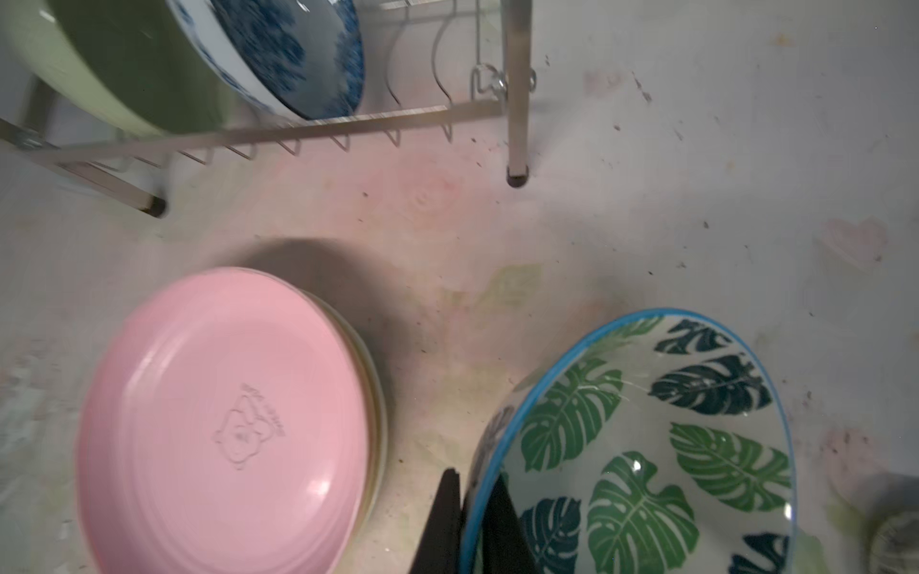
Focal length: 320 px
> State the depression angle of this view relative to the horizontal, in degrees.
74 deg.
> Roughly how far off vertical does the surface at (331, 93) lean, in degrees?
75 deg.
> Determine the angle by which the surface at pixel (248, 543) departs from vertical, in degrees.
87 deg.
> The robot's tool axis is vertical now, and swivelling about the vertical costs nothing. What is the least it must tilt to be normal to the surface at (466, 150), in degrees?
0 deg.
